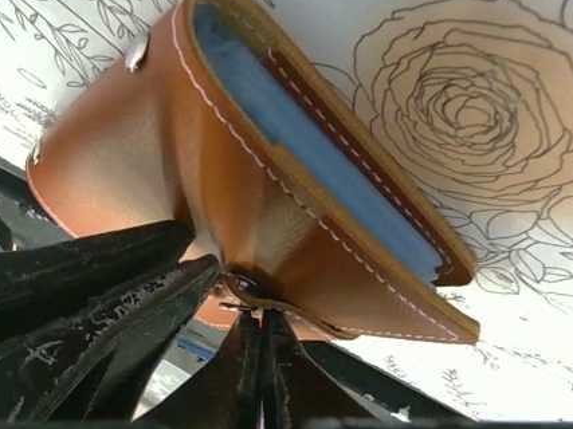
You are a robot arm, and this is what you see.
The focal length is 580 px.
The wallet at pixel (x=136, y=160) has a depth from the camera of 0.117 m.
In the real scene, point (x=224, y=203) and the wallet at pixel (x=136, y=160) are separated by 0.023 m, point to point.
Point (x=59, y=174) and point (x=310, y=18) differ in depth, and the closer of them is point (x=310, y=18).
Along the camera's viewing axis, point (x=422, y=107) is 0.088 m out.
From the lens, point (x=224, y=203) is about 0.107 m away.
